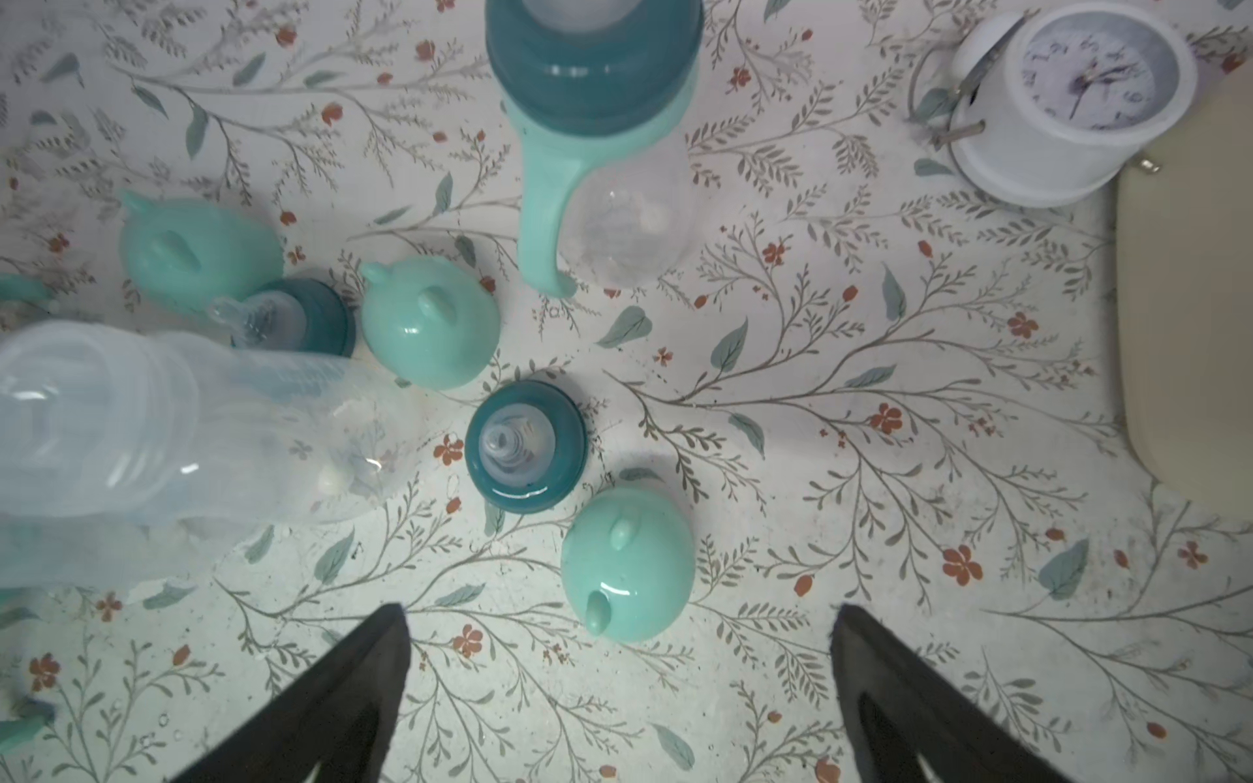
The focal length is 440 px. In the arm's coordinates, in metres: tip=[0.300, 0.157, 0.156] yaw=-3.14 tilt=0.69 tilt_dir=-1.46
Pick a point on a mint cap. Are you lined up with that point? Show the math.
Mint cap: pixel (628, 562)
Where the gripper would land if it went straight down: (643, 563)
Gap right in the picture ≈ -0.007 m
Gap up in the picture ≈ 0.001 m
Picture right, in the arm's axes = (cos(yaw), sin(yaw)) = (cos(-3.14), sin(-3.14)) = (-1.000, -0.002)
Picture up, in the arm's axes = (-sin(yaw), cos(yaw)) = (0.002, -1.000)
Move = gap right × picture right + gap up × picture up = -0.007 × (-1.000, -0.002) + 0.001 × (0.002, -1.000) = (0.007, -0.001) m
Target = tip + move = (0.300, 0.157) + (0.007, -0.001) = (0.307, 0.156) m
Distance to move = √(0.007² + (-0.001)²) = 0.007 m
Lined up (within 0.02 m)? 0.007 < 0.02, so yes
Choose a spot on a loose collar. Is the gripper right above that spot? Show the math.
Loose collar: pixel (526, 444)
Where the gripper would land if it went straight down: (643, 563)
Gap right in the picture ≈ -0.061 m
Gap up in the picture ≈ 0.050 m
Picture right, in the arm's axes = (cos(yaw), sin(yaw)) = (cos(-3.14), sin(-3.14)) = (-1.000, -0.002)
Picture up, in the arm's axes = (-sin(yaw), cos(yaw)) = (0.002, -1.000)
Move = gap right × picture right + gap up × picture up = -0.061 × (-1.000, -0.002) + 0.050 × (0.002, -1.000) = (0.061, -0.050) m
Target = tip + move = (0.300, 0.157) + (0.061, -0.050) = (0.361, 0.107) m
Distance to move = √(0.061² + (-0.050)²) = 0.079 m
Lined up (within 0.02 m)? 0.079 ≥ 0.02, so no
